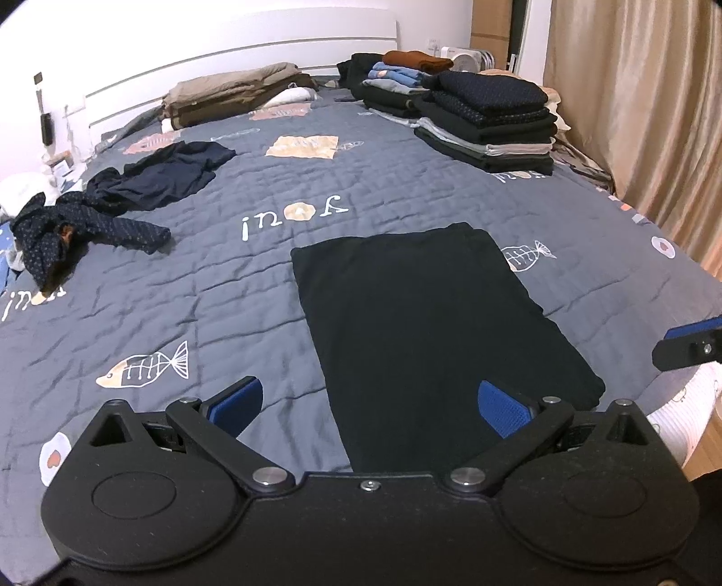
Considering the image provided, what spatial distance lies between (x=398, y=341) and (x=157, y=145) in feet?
4.080

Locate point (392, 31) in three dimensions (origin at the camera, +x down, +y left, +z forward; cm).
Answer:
(-151.0, -12.3, 146.6)

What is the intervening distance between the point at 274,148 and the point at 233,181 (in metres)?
0.229

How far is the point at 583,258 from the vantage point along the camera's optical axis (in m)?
0.507

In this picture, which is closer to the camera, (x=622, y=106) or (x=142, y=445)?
(x=142, y=445)

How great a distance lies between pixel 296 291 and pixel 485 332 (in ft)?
0.808

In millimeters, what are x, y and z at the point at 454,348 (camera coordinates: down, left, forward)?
(52, -87, 343)

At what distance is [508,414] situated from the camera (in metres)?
0.106

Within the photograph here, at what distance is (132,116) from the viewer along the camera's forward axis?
120.8 centimetres

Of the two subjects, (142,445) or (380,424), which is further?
(380,424)

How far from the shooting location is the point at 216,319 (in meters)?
0.405

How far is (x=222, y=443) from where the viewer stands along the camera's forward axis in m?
0.070

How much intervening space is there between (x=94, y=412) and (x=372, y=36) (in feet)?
6.555

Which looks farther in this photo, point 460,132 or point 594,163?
point 594,163

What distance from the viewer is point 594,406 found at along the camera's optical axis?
29.7 cm

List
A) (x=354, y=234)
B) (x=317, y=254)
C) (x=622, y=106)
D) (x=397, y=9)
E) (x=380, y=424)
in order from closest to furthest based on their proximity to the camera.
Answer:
(x=380, y=424)
(x=317, y=254)
(x=354, y=234)
(x=622, y=106)
(x=397, y=9)

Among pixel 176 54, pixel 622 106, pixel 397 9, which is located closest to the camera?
pixel 622 106

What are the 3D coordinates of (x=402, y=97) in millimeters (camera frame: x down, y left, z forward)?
(-686, -108, 1005)

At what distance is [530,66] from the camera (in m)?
1.432

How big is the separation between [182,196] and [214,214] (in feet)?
0.496

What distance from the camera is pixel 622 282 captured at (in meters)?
0.463

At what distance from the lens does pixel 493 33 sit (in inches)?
56.23

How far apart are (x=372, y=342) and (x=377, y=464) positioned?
133 millimetres
